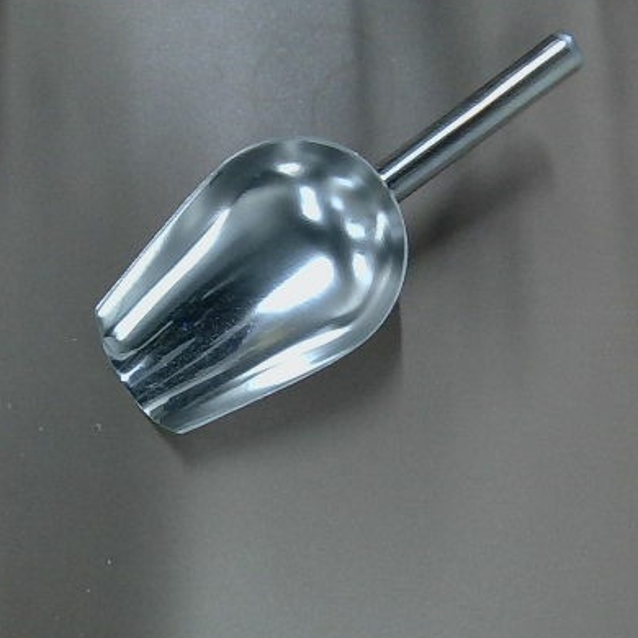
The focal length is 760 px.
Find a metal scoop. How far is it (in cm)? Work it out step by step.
Position in the image: (275, 270)
Endpoints: (274, 141), (404, 270)
Apparent size = sqrt((404 - 274)^2 + (270 - 141)^2) = 183 px
Physical size: about 7.7 cm
Distance from the camera = focal length * physical size / apparent size = 760 * 7.7 / 183 = 32.0 cm
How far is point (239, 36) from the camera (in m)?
0.363
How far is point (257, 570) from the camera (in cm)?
34.6
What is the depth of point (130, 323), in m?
0.338
